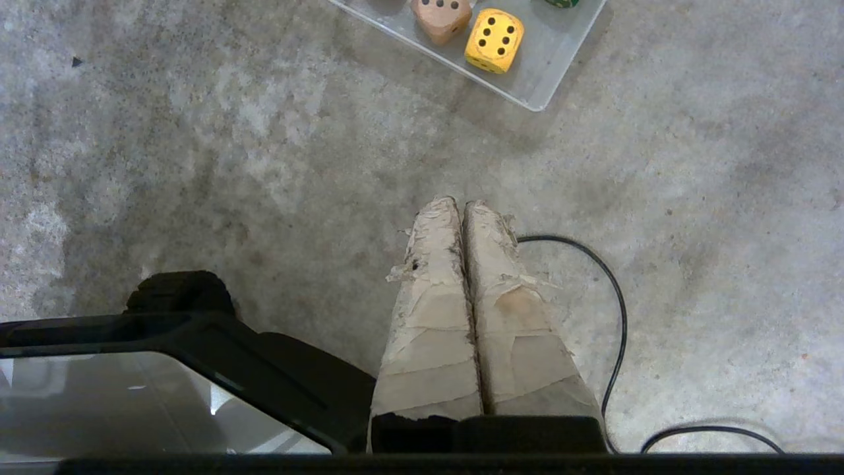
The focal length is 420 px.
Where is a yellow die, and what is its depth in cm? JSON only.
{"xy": [494, 39], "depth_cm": 43.0}
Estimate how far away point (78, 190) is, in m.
0.551
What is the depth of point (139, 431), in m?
0.330
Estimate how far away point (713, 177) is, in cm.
49.7
